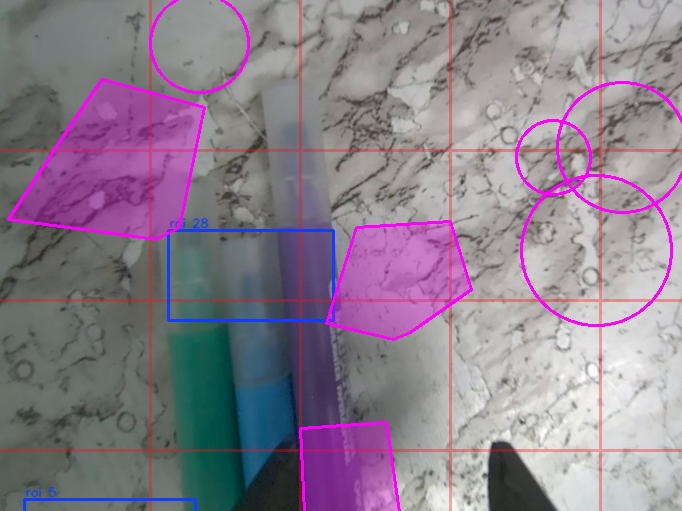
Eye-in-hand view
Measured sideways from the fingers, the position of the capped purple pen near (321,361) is 18 millimetres to the left.
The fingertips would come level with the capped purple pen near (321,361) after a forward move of 21 millimetres.
